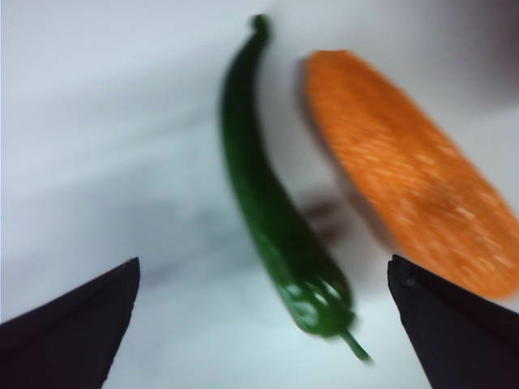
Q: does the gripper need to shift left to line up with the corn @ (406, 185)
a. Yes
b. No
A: b.
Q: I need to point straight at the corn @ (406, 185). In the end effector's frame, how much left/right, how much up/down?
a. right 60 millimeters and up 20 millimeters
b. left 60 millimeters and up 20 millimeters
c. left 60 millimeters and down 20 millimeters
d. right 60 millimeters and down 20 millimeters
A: a.
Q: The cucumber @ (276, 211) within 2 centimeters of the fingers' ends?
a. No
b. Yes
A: a.
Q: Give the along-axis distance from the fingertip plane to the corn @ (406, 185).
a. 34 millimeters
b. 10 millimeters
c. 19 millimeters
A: a.
